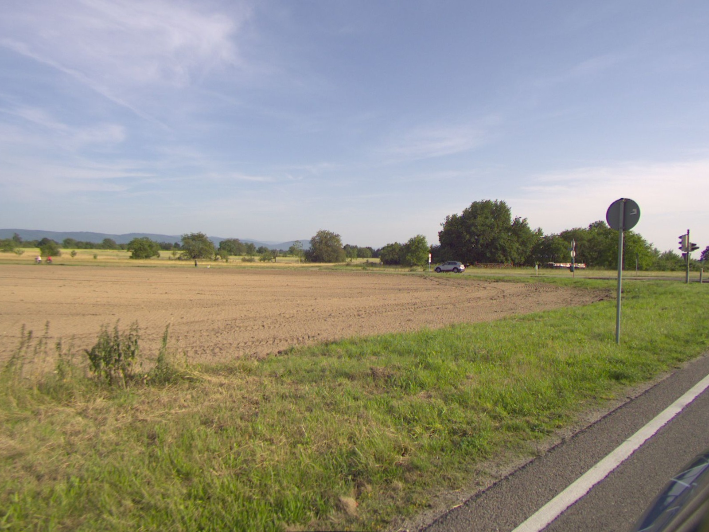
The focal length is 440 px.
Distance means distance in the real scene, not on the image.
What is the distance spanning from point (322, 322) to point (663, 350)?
8084 mm

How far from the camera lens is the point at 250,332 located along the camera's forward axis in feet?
36.5

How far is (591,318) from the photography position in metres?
11.4

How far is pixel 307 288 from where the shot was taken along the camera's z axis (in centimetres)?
2691

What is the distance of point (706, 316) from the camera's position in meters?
11.5

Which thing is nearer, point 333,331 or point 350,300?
point 333,331

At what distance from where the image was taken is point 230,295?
2235cm

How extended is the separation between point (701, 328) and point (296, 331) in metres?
9.07

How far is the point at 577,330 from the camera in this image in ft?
30.7

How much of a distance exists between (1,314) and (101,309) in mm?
3218

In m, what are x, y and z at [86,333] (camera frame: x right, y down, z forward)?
(-6.78, 1.63, 10.81)

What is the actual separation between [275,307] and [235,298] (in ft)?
13.7

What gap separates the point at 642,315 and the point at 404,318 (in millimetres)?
6308

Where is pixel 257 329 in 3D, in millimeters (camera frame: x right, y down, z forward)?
(-2547, 1604, 11382)

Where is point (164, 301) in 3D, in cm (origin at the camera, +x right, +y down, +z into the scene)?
(-830, 148, 1876)

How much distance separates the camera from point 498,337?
8.96 m

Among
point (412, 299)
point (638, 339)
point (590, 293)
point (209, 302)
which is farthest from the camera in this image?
point (590, 293)

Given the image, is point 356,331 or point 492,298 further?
point 492,298

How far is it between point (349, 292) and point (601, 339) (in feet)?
53.3

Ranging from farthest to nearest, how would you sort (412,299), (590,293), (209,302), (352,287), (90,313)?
(352,287) > (590,293) > (412,299) > (209,302) > (90,313)

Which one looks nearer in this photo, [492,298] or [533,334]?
[533,334]

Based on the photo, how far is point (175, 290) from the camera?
24712 mm

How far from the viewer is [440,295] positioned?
22817 millimetres
